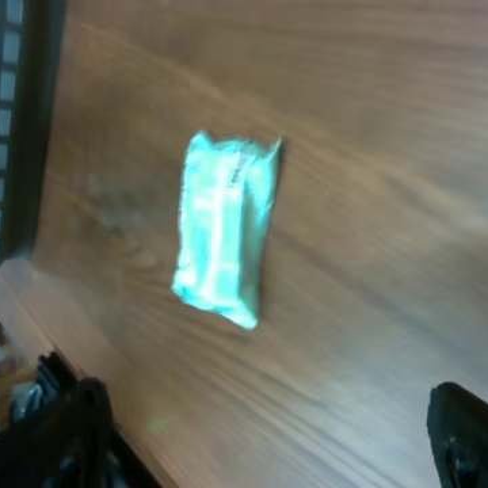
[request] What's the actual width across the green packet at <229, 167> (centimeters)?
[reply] approx. 6.6 cm
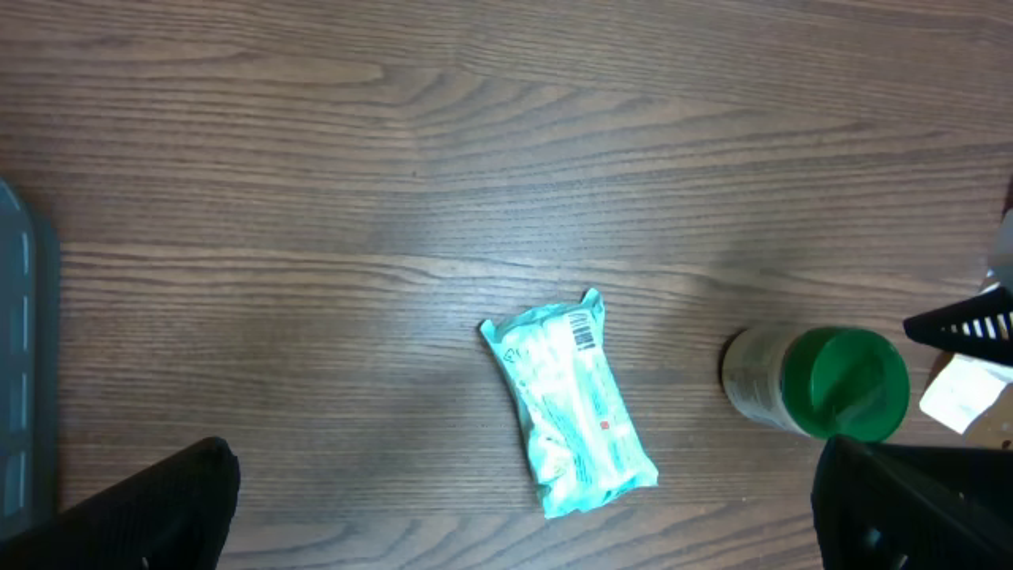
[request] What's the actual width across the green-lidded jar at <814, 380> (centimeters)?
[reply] approx. 6.1 cm
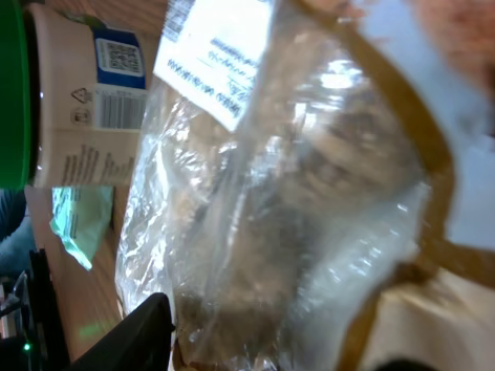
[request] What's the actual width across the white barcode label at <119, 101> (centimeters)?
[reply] approx. 1.7 cm
